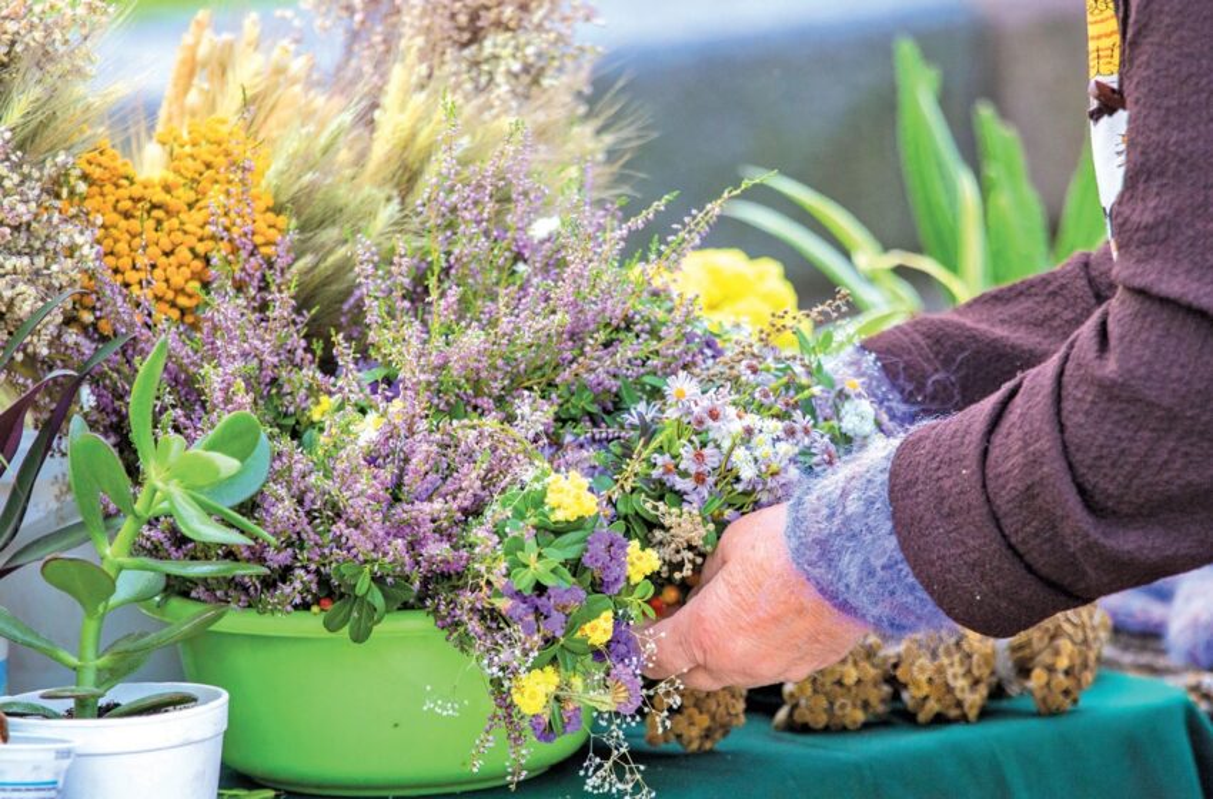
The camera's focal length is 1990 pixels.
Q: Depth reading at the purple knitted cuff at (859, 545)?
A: I'd say 1002 millimeters.
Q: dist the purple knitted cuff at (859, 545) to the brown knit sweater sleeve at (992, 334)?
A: It comes to 265 millimeters.
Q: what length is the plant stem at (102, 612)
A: It's 111 millimeters long.
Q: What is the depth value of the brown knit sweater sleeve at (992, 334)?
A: About 1215 millimeters from the camera.
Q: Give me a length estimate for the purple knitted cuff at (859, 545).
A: Estimated 91 millimeters.
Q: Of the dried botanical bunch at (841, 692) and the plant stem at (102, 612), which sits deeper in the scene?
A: The dried botanical bunch, it's more distant.
